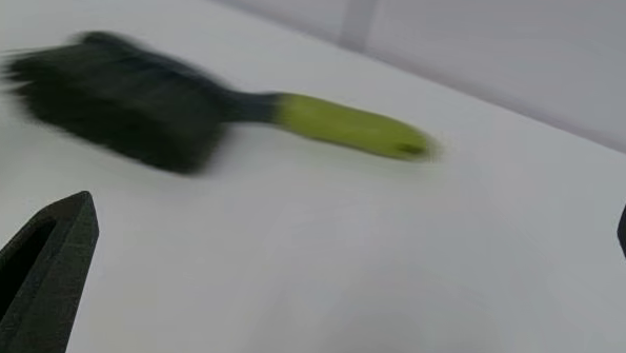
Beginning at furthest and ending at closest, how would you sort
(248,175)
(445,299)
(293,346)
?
(248,175) > (445,299) > (293,346)

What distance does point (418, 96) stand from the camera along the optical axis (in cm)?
57.9

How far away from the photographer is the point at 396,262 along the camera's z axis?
0.435 metres

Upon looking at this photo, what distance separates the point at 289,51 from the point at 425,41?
0.115 metres

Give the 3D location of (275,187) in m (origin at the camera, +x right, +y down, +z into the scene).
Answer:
(-0.026, 0.008, 0.470)

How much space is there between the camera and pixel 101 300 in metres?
0.373

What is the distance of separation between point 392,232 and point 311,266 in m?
0.067

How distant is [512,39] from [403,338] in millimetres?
269

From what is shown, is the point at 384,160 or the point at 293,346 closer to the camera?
the point at 293,346

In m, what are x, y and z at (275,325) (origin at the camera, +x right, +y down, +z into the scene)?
(-0.022, 0.085, 0.382)

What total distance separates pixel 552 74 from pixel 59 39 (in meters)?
0.394

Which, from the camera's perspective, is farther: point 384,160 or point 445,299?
point 384,160

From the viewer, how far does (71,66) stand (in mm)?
446

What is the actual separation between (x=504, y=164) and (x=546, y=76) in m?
0.080

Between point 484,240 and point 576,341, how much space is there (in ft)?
0.295

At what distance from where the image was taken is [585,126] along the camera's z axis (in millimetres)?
567

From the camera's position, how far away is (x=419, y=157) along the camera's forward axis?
509mm

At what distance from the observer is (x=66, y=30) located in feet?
1.863

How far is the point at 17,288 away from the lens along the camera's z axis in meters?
0.099

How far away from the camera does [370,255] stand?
0.436 m

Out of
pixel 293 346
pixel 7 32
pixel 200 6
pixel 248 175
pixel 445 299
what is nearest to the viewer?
pixel 293 346

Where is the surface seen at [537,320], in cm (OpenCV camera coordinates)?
(14.0, 9.0, 42.0)

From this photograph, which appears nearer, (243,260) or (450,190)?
(243,260)
